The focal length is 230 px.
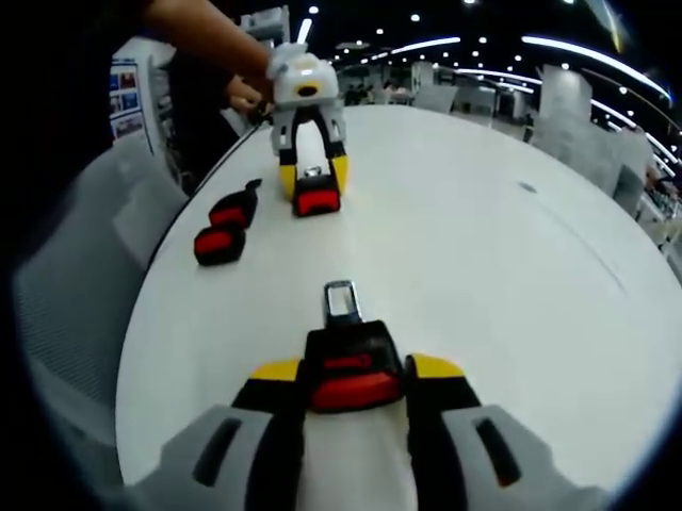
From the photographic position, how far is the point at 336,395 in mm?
89

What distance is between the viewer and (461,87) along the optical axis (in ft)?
12.613

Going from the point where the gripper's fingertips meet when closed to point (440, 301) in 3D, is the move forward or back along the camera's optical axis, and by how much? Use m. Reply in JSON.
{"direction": "forward", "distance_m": 0.029}

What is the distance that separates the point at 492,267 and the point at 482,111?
618.9 centimetres

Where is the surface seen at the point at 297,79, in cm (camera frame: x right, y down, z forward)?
(-5.3, -19.4, 17.6)

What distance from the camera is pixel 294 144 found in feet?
0.829

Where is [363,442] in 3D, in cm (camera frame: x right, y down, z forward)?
(0.8, 9.5, 9.0)

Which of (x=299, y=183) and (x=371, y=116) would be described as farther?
(x=371, y=116)

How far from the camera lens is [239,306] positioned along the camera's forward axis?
16.1 centimetres

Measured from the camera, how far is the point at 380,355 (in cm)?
10.4

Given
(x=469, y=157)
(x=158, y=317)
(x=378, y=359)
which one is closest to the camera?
(x=378, y=359)

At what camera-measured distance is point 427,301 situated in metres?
0.155

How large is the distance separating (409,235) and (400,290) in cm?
6.8

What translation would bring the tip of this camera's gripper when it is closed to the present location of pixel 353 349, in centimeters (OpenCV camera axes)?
(-0.1, -1.7, -1.7)

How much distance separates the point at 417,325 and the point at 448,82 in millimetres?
6484

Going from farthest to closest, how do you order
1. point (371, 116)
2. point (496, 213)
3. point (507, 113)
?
point (507, 113)
point (371, 116)
point (496, 213)

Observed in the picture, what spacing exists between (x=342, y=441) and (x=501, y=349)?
0.117m

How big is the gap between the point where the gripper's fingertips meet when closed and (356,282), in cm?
6.6

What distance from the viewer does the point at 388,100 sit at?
398.3 centimetres

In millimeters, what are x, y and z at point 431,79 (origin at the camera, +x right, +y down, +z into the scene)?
(2129, -4695, 4069)

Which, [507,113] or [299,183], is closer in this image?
[299,183]

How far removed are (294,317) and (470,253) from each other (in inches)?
6.43

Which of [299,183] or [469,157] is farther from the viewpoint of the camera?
[469,157]

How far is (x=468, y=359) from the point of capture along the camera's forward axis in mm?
120

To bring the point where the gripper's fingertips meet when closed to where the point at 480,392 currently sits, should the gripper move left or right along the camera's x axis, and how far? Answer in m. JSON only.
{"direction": "right", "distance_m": 0.076}

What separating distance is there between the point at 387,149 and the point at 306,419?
1.552 feet

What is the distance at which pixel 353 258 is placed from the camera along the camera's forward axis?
0.193 m
